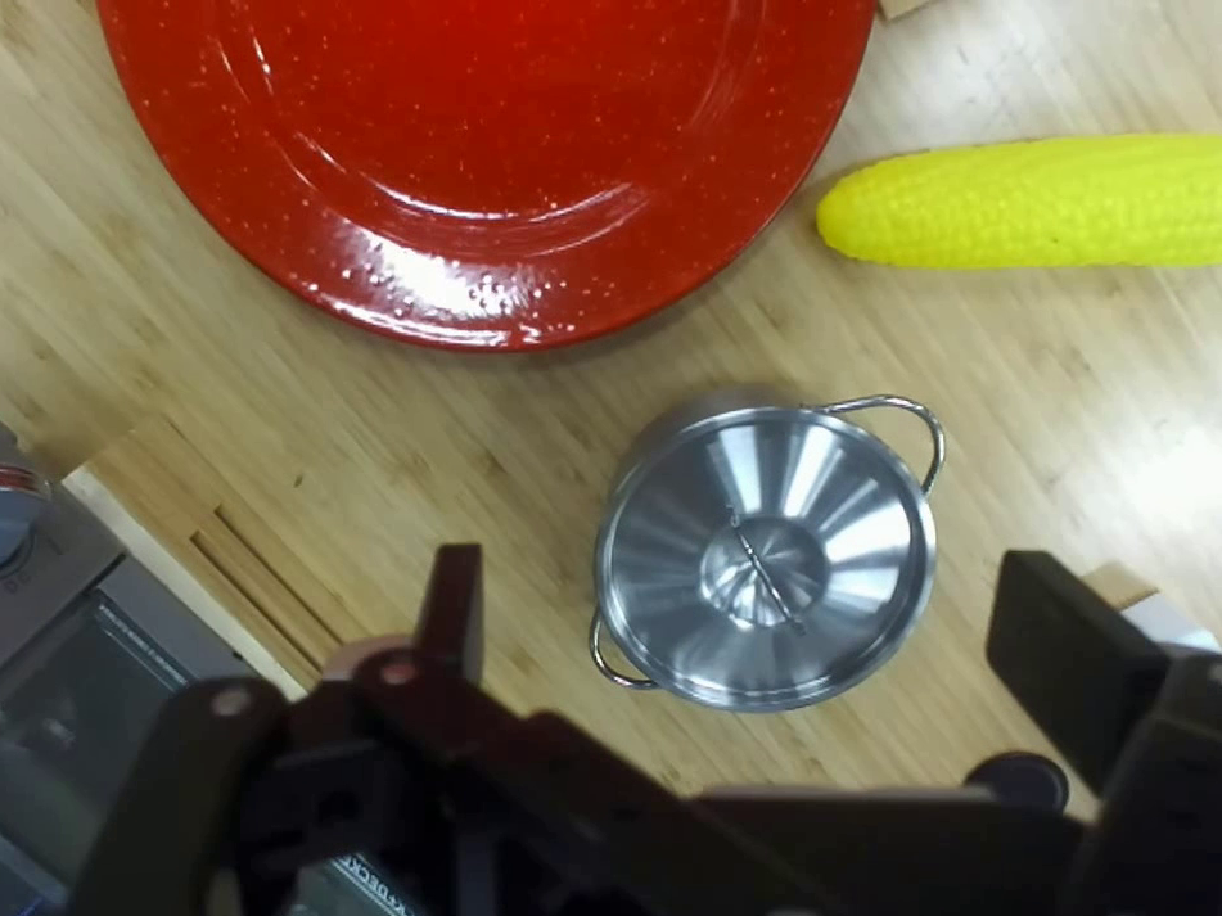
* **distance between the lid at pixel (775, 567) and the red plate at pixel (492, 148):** 18.1 cm
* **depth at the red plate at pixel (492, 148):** 34.0 cm
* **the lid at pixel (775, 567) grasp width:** 11.9 cm
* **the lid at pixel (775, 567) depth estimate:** 33.1 cm
